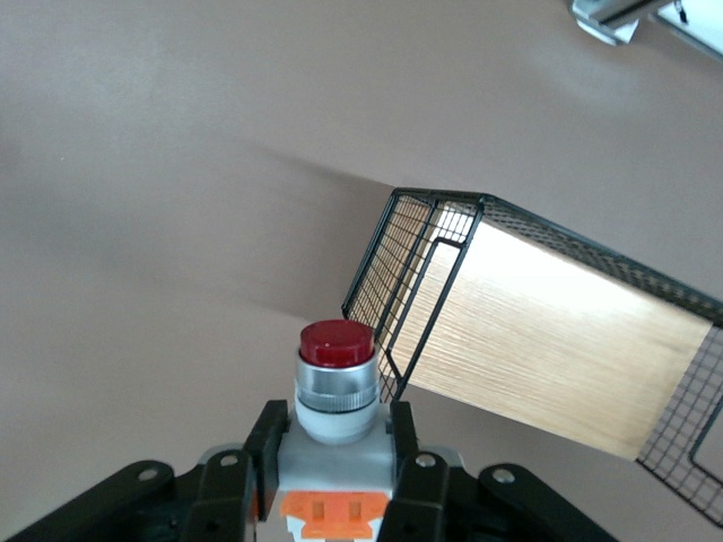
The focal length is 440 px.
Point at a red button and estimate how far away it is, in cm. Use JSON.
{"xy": [332, 343], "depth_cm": 13.5}
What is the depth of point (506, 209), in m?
0.27
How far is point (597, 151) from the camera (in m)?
0.52
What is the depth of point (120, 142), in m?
0.45
